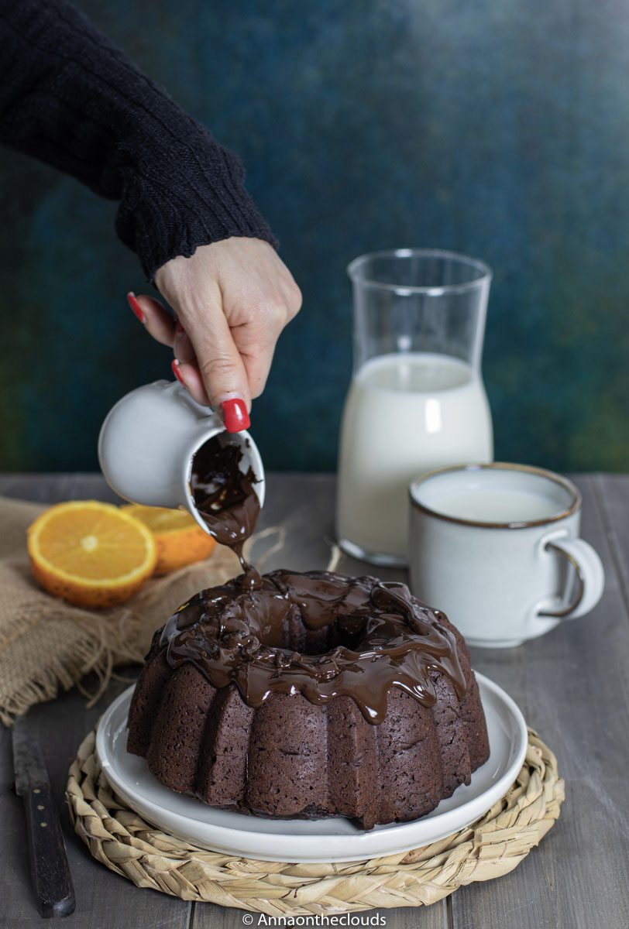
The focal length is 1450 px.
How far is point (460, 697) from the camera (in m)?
0.77
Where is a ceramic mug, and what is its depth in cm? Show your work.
Position in the image: (502, 550)
Endpoints: (410, 491), (589, 609)
Apparent size = sqrt((589 - 410)**2 + (609 - 491)**2) = 214 px
Real size ~ 14.0 cm
Depth = focal length * real size / apparent size = 1450 * 14.0 / 214 = 94.9 cm
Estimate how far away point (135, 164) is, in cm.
89.2
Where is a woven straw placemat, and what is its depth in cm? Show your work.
Position in the image: (315, 882)
Endpoints: (92, 851), (538, 841)
Apparent size = sqrt((538 - 92)**2 + (851 - 841)**2) = 446 px
Real size ~ 22.5 cm
Depth = focal length * real size / apparent size = 1450 * 22.5 / 446 = 73.2 cm
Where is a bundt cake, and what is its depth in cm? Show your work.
Position in the image: (308, 700)
Endpoints: (135, 688), (481, 711)
Apparent size = sqrt((481 - 135)**2 + (711 - 688)**2) = 347 px
Real size ~ 17.9 cm
Depth = focal length * real size / apparent size = 1450 * 17.9 / 347 = 74.8 cm
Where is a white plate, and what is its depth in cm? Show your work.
Position in the image: (318, 830)
Endpoints: (129, 803), (512, 781)
Apparent size = sqrt((512 - 129)**2 + (803 - 781)**2) = 384 px
Real size ~ 19.5 cm
Depth = focal length * real size / apparent size = 1450 * 19.5 / 384 = 73.6 cm
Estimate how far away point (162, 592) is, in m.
1.02
